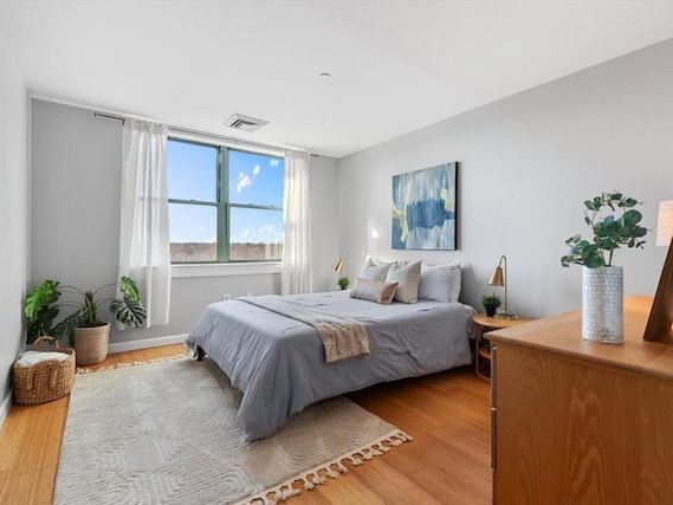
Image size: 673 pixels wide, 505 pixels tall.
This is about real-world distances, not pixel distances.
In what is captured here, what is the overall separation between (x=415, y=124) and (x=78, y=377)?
4123 mm

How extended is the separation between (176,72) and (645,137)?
3.49 meters

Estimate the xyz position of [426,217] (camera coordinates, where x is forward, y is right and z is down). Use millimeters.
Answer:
(3863, 1022, -405)

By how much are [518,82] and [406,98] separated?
0.94m

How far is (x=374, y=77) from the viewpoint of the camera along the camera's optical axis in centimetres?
278

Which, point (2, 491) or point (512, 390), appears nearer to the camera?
point (512, 390)

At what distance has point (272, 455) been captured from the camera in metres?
1.81

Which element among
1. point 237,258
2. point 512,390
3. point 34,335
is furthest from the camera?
point 237,258

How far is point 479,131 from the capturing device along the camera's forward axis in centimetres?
339

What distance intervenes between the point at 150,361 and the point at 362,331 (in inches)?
87.7

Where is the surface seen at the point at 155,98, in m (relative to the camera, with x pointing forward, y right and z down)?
(3.15, -1.70, -1.44)

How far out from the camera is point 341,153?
5.02 metres

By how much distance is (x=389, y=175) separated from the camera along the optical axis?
4.39 m

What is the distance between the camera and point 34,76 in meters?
2.77

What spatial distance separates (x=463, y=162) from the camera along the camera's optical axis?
3.55 m

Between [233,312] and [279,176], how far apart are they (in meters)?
2.60

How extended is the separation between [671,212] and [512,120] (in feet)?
5.16

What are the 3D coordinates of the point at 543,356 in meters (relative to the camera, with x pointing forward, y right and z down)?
(0.96, 0.58, 0.29)

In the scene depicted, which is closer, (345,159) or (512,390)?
(512,390)

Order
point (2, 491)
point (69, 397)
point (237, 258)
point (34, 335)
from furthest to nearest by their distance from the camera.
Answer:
point (237, 258) → point (34, 335) → point (69, 397) → point (2, 491)

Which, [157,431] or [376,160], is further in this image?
[376,160]

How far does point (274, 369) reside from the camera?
6.62ft

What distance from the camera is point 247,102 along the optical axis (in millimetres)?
3220
